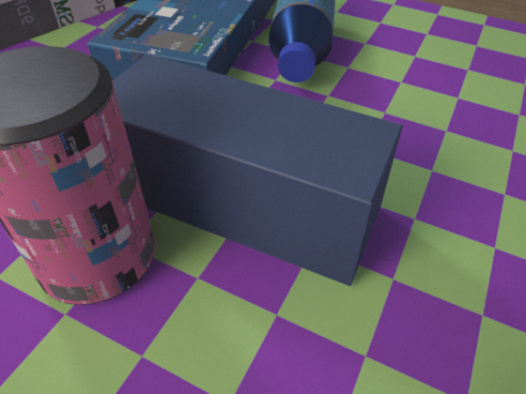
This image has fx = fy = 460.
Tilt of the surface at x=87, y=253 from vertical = 0°
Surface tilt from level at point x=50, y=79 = 0°
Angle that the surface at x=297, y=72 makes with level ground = 90°
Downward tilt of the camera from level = 48°
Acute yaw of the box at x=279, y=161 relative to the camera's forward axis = 65°
